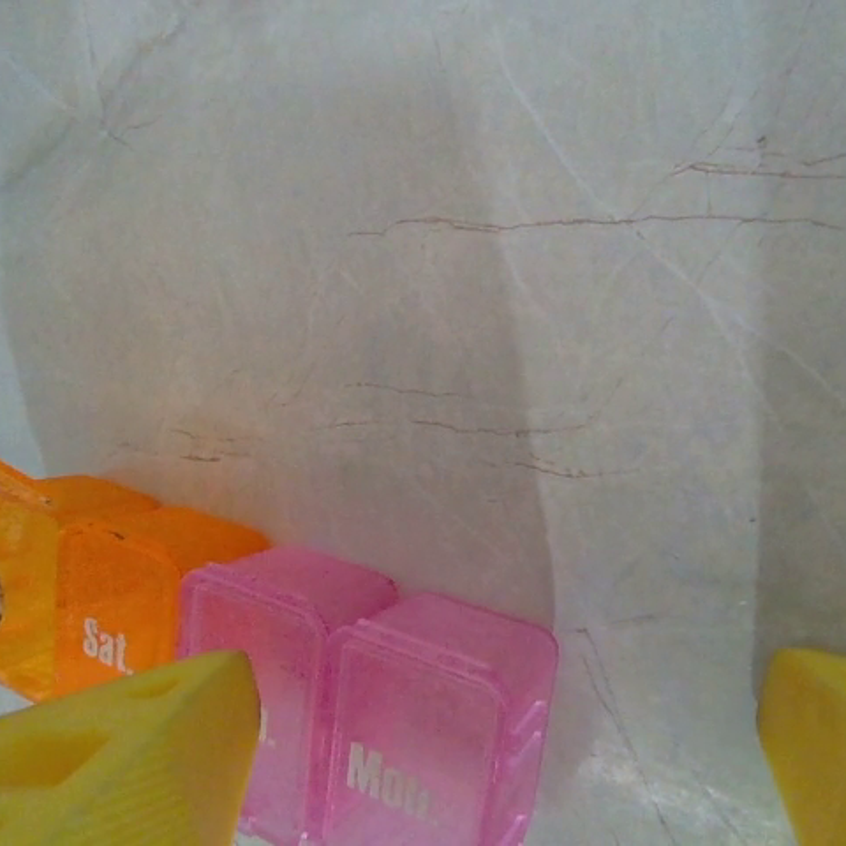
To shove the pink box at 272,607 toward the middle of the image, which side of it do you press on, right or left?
left
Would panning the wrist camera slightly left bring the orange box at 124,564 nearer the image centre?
yes
